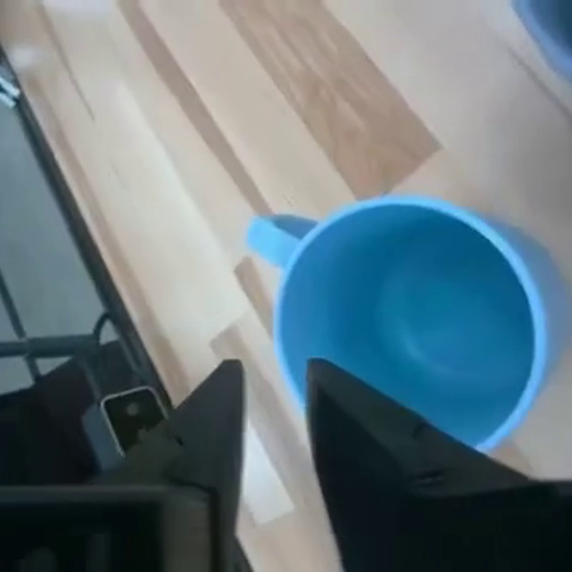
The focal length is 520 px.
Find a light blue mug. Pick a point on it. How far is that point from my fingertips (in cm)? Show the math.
Where the fingertips would meet: at (275, 377), depth ≈ 10.9 cm
Light blue mug: at (425, 293), depth ≈ 24.0 cm
Ahead = object depth - fingertip depth = 24.0 - 10.9 = 13.1 cm
Right of the fingertips ≈ 8.3 cm
Down from the fingertips ≈ -1.7 cm
Total distance = √(ahead² + right² + down²) = √(13.1² + 8.3² + (-1.7)²) = 15.6 cm
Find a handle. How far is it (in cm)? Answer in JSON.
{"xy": [277, 231], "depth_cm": 20.0}
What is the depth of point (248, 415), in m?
0.315
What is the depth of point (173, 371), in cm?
35.4
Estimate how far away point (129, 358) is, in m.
0.371
